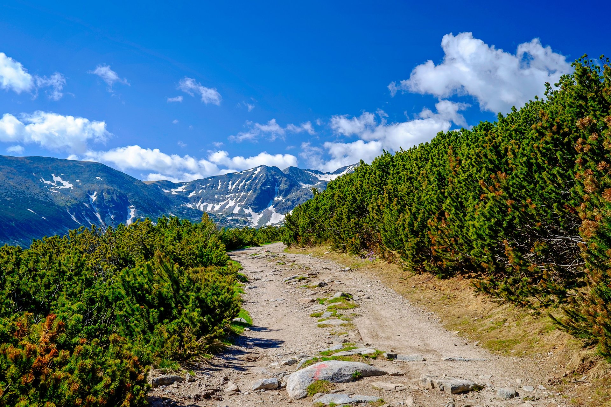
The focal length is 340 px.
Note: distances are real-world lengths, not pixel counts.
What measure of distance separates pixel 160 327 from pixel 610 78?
12179 millimetres

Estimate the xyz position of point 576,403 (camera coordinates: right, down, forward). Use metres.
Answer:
(4.32, 3.19, 5.40)

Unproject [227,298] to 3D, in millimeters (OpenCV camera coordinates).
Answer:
(-2174, 2644, 9430)

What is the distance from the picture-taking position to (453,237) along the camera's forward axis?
13.9 metres

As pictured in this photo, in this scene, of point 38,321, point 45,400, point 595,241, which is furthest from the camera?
point 38,321

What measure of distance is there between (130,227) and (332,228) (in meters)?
19.3

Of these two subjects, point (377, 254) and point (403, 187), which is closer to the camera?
point (403, 187)

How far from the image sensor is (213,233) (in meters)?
36.9

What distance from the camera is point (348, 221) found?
100 ft

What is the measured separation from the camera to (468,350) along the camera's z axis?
8945 mm

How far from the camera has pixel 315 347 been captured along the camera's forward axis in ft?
30.2

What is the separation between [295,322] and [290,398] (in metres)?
6.43

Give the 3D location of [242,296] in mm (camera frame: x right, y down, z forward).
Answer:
(-3155, 4680, 17094)

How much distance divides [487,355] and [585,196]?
4.46 metres

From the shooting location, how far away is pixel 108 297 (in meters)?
8.09

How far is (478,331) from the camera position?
404 inches

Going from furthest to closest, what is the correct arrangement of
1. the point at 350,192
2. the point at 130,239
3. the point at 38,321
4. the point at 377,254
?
the point at 350,192
the point at 377,254
the point at 130,239
the point at 38,321

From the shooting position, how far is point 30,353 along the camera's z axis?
12.8ft

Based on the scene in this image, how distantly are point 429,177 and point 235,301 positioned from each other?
39.3 ft

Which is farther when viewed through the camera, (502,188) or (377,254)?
(377,254)

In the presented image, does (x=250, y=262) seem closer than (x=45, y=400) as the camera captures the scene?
No

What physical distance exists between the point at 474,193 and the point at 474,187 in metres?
0.46

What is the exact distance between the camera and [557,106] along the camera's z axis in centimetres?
988
